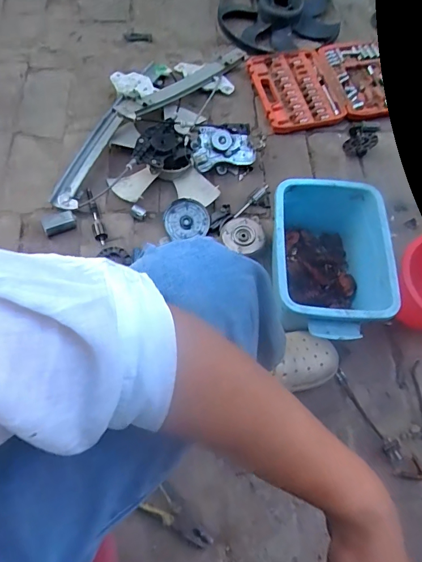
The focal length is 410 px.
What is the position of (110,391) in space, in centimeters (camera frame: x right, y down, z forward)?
(-5.4, 6.0, 21.9)

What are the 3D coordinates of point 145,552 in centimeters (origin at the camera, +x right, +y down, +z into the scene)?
(-10.4, 42.8, 64.5)

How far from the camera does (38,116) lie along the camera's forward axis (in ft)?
3.17

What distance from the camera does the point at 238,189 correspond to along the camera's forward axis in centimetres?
91.5

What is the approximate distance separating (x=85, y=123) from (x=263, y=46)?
495 millimetres

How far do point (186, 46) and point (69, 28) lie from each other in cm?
31.3

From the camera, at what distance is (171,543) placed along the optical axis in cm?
65.1

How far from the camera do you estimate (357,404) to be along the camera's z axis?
0.75 metres

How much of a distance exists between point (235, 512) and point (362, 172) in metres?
0.77

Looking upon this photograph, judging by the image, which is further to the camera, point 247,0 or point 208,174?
point 247,0

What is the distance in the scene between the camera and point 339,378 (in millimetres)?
766

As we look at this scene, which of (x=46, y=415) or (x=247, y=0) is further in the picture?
(x=247, y=0)

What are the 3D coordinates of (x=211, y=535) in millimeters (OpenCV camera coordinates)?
(-1, 406, 656)

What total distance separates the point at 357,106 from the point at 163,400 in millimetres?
962

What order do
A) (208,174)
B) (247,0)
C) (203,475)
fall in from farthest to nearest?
1. (247,0)
2. (208,174)
3. (203,475)

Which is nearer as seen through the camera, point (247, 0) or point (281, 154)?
point (281, 154)

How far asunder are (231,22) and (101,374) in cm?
115.6

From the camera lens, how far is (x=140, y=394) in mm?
236

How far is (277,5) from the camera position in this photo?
103.3cm

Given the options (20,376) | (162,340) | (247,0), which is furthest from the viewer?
(247,0)

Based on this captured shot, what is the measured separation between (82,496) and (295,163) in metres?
0.81

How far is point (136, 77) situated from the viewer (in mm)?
955

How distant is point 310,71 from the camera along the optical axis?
100.6 centimetres
